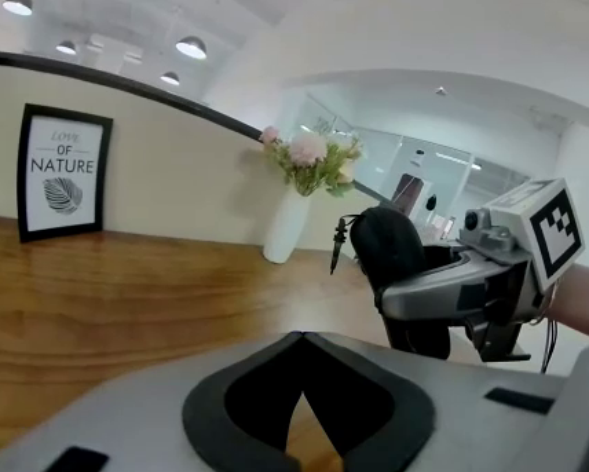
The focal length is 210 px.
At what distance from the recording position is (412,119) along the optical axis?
286.5 cm

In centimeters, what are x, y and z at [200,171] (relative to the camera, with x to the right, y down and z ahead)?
(-19.8, -13.5, 40.4)

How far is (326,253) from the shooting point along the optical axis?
0.707m

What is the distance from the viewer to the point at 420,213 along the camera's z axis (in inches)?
114.75

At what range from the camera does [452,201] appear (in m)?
2.588

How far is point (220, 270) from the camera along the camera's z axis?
37.8 cm

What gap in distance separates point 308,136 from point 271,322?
311mm

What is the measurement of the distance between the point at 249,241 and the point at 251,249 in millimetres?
37

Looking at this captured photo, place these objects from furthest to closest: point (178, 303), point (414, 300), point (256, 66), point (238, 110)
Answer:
point (238, 110), point (256, 66), point (178, 303), point (414, 300)

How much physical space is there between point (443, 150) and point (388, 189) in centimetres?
109.0

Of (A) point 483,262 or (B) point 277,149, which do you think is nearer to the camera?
(A) point 483,262

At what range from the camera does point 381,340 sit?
0.350 m

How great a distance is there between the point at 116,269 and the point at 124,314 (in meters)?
0.095

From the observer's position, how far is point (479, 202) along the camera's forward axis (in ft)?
8.782

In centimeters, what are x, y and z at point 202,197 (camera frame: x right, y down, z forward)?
(-20.0, -8.3, 42.9)

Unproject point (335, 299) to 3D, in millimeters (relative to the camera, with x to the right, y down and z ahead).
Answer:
(88, 139, 438)

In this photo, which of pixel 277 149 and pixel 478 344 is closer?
pixel 478 344

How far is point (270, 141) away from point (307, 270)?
31.9 cm

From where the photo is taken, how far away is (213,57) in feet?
12.028

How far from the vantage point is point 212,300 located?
0.970ft

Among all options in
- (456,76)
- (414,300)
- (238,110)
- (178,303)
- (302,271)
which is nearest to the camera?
(414,300)

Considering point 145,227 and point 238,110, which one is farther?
point 238,110

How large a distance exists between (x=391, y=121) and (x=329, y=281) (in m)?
3.730
